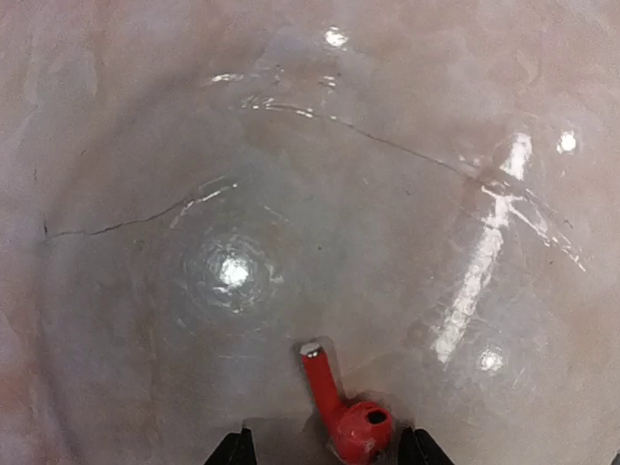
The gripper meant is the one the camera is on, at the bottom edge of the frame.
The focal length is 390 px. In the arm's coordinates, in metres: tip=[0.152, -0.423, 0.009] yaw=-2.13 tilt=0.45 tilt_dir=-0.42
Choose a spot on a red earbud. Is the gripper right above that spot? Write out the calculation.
Red earbud: at (359, 427)
Where the gripper would land: (325, 445)
Offset right in the image ≈ 0.009 m
Offset up in the image ≈ 0.008 m
Image right, in the arm's axes = (cos(yaw), sin(yaw)) = (cos(-2.13), sin(-2.13)) = (-0.531, -0.848)
Image up, in the arm's axes = (-sin(yaw), cos(yaw)) = (0.848, -0.531)
Move = offset right × image right + offset up × image up = 0.009 × (-0.531, -0.848) + 0.008 × (0.848, -0.531) = (0.002, -0.012) m
Goal = tip + move = (0.152, -0.423) + (0.002, -0.012) = (0.154, -0.435) m
Distance to move = √(0.002² + (-0.012)²) = 0.012 m
Lined up (within 0.02 m)? 0.012 < 0.02, so yes
